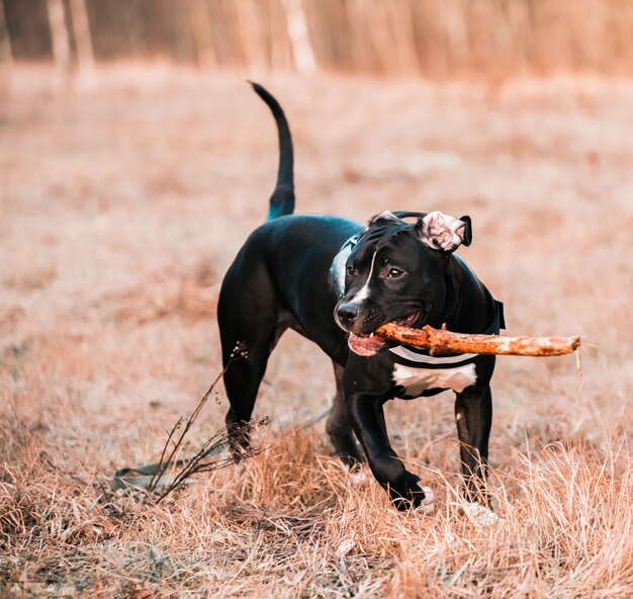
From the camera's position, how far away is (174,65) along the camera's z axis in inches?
989

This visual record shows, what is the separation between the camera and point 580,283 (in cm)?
730

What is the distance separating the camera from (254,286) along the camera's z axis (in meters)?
4.09

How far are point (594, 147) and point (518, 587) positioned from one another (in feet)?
39.2

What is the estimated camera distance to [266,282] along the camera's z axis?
4.09m

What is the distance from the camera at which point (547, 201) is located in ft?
35.5

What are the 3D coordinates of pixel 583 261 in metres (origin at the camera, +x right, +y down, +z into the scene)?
(2.54, -0.36, 8.11)

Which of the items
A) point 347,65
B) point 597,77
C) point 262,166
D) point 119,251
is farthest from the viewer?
point 347,65

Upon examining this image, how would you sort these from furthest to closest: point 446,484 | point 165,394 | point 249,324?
point 165,394, point 249,324, point 446,484

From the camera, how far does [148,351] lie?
5.95 meters

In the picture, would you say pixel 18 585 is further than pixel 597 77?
No

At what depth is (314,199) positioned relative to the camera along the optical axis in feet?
38.5

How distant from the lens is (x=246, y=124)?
17031 mm

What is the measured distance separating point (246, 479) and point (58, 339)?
10.6 feet

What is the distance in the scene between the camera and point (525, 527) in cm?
286

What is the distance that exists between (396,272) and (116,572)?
141 cm

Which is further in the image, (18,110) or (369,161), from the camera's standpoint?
(18,110)

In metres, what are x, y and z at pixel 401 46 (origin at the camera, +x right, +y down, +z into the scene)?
(2.73, -8.09, 27.22)

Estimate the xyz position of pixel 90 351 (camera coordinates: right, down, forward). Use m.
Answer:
(-1.56, 0.36, 5.90)

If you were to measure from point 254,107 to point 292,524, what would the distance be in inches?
625

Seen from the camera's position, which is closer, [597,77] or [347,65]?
[597,77]

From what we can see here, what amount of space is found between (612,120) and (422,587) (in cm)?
1387

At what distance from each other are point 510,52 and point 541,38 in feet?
3.50
